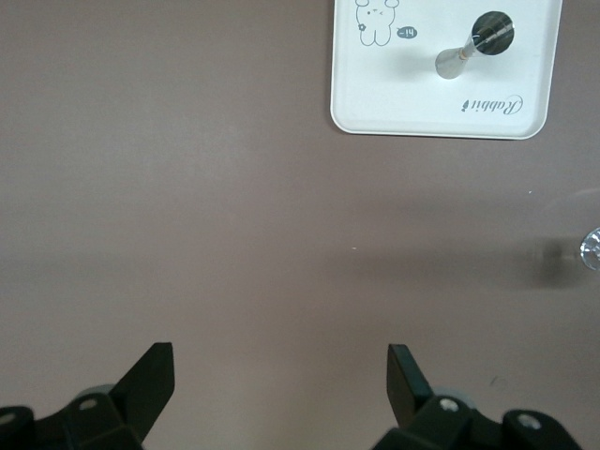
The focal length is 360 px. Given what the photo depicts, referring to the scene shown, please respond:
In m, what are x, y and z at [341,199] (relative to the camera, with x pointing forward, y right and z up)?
(0.540, 0.057, 0.044)

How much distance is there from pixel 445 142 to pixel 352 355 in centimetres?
35.6

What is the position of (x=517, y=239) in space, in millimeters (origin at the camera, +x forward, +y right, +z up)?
(551, 328, -16)

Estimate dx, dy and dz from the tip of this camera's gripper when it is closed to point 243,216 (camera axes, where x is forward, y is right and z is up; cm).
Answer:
(38.0, -7.9, 8.2)

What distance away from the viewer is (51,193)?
1.758ft

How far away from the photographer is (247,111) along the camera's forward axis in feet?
1.704

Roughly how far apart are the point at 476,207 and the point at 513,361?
26.2cm

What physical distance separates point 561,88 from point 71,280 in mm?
781

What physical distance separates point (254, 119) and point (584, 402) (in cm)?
69.7

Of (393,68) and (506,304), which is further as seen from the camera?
(506,304)

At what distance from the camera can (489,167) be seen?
534 mm

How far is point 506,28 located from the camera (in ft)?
1.288

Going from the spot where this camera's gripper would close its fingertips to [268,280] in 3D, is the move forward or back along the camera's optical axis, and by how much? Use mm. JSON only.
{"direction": "forward", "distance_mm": 396}

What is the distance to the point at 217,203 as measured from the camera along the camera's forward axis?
54.0 cm

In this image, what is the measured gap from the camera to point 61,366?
57.9 cm

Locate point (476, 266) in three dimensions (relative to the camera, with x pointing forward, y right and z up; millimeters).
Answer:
(558, 268, -58)

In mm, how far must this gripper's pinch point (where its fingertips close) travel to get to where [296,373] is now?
453

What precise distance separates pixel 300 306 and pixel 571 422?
49.4 centimetres

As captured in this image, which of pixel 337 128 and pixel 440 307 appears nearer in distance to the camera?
pixel 337 128

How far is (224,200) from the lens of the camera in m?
0.539

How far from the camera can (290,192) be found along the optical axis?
53.8cm

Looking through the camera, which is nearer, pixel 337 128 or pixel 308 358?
pixel 337 128

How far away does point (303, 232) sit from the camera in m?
0.548

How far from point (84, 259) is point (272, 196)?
0.996 ft

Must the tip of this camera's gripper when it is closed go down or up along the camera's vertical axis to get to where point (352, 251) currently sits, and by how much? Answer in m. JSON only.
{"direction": "up", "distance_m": 0.028}
